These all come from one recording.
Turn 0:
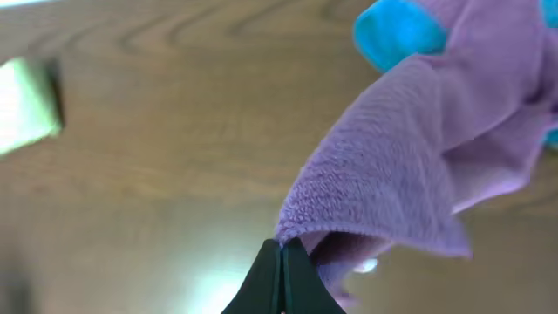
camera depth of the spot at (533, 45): 10.3 in
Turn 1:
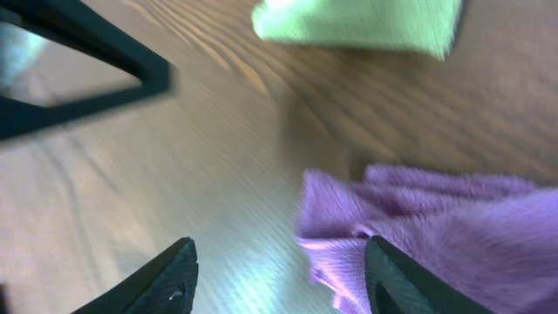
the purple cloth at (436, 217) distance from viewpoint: 6.3 in
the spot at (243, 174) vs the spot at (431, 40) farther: The spot at (243, 174)
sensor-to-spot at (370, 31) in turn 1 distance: 8.2 in
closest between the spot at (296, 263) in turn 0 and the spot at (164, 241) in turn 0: The spot at (296, 263) in turn 0
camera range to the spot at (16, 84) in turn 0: 17.3 in
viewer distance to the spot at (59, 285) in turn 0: 16.5 in
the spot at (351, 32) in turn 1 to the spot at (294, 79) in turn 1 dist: 2.6 in
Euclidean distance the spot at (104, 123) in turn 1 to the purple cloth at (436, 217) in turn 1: 15.3 in
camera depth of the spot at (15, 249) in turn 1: 14.6 in
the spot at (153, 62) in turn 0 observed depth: 17.5 in
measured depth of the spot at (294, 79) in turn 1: 10.3 in
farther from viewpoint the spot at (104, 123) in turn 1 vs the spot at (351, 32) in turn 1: The spot at (104, 123) in turn 1
